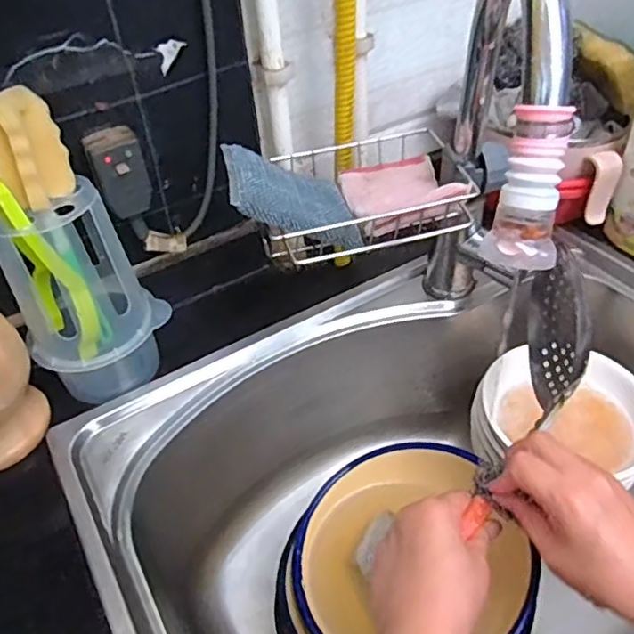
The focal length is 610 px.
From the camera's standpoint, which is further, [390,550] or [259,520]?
[259,520]

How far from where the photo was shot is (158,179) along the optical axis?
565mm

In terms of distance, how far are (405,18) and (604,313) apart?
0.375m

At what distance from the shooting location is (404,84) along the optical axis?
66.9 cm

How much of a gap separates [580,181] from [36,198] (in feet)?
1.681

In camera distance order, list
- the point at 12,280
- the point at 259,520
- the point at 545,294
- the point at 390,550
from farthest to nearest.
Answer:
the point at 259,520 → the point at 545,294 → the point at 12,280 → the point at 390,550

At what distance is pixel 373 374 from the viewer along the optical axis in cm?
67.9

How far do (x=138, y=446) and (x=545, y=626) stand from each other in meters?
0.482

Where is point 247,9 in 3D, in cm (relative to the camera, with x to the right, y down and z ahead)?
(-6.0, -26.4, 52.2)

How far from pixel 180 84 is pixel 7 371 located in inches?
10.93

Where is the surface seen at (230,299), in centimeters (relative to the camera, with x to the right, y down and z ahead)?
(-9.7, -1.9, 67.9)

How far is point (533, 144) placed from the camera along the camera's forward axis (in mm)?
312

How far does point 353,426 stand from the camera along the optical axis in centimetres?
68.9

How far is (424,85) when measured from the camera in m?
0.683

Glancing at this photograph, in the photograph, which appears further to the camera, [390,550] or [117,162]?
[117,162]

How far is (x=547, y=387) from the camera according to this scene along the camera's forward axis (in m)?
0.557

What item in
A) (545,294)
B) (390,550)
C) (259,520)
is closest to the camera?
(390,550)

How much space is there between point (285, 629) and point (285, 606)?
0.63 inches

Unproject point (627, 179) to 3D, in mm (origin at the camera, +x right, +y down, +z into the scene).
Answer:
(314, -139, 615)

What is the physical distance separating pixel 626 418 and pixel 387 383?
0.244 metres

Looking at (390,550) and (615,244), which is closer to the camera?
(390,550)

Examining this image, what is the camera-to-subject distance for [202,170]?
590 mm

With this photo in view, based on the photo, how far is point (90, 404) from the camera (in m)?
0.560
